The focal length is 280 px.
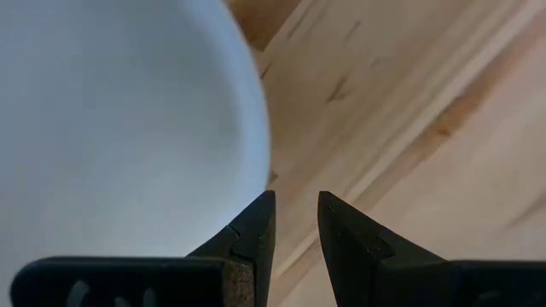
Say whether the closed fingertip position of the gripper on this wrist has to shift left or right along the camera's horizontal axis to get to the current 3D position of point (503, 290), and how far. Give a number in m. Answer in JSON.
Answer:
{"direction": "right", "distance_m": 0.021}

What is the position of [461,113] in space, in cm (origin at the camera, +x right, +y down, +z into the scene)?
(9.6, -2.2, 14.0)

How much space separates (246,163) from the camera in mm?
132

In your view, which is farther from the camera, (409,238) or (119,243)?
(409,238)

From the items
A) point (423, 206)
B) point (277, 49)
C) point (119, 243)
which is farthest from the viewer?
point (423, 206)

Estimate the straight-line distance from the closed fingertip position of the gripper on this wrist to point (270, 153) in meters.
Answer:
0.033

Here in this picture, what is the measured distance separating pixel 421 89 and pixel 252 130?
0.083 metres

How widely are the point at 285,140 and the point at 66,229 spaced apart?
0.114 m

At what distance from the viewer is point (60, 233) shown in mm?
132

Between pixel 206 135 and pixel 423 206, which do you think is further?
pixel 423 206

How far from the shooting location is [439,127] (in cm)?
14.1

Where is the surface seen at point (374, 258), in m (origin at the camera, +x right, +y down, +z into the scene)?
(0.022, 0.023, 0.061)

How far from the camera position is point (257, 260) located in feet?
0.196

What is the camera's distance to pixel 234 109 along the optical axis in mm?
122

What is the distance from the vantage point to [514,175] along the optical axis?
6.37 inches

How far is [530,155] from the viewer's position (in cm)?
15.8

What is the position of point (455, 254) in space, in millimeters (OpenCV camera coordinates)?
(121, 66, 183)

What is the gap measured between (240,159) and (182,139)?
0.027m

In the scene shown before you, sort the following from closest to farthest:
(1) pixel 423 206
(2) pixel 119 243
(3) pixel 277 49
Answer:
(3) pixel 277 49
(2) pixel 119 243
(1) pixel 423 206

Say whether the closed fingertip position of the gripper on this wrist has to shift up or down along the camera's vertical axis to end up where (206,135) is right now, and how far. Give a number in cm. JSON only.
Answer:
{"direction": "up", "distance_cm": 2.8}

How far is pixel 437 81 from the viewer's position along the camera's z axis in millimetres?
131

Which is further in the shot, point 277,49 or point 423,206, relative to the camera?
point 423,206

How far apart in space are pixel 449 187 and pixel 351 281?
11.7 centimetres

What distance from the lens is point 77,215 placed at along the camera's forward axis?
0.425 ft

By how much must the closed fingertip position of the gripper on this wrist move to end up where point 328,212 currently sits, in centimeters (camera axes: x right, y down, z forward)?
(0.7, -0.1, -2.1)

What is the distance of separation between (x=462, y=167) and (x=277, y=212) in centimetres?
10.7

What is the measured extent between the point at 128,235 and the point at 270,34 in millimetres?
118
